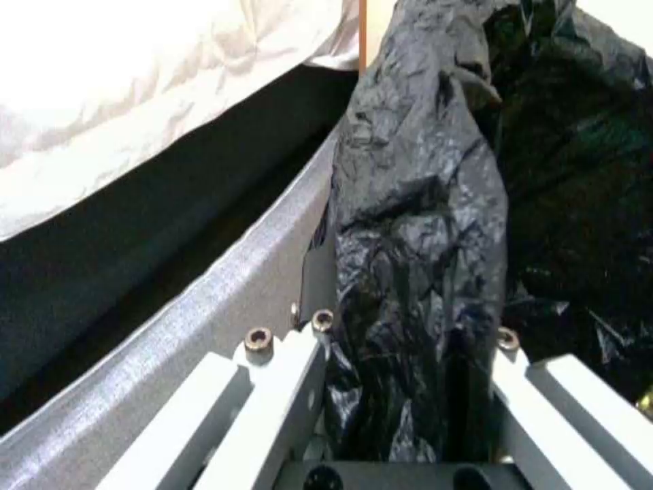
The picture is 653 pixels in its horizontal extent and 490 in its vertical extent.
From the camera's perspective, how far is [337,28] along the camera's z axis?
46.6cm

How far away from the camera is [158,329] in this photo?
36.0 cm

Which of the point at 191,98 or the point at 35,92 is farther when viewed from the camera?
the point at 191,98

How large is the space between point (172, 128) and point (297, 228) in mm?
224

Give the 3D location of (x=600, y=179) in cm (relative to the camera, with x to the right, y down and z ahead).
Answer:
(15.0, -2.6, 17.8)

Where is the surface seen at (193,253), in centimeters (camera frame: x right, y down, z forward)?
(-16.4, 0.9, 41.1)

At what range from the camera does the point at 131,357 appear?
33.9 centimetres

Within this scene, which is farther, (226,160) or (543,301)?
(226,160)

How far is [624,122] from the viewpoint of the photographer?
6.28 inches

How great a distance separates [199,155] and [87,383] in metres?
0.210

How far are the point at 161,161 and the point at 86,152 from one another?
0.092 metres

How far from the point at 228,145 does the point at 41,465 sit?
30.0cm

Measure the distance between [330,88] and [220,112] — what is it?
0.292 meters

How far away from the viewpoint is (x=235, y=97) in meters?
0.371

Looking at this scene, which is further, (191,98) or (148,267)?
(148,267)

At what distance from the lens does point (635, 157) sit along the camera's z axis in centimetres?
16.5

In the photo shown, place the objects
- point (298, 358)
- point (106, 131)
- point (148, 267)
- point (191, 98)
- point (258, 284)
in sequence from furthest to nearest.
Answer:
point (258, 284)
point (148, 267)
point (191, 98)
point (106, 131)
point (298, 358)

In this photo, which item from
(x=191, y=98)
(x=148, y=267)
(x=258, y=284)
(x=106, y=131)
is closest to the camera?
(x=106, y=131)

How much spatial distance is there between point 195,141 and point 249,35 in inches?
4.23

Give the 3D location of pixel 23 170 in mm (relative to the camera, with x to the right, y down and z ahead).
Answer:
(-211, -39, 230)

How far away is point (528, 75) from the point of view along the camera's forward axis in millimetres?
158

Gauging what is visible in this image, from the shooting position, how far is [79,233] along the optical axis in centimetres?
30.6

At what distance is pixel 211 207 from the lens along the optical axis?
16.57 inches
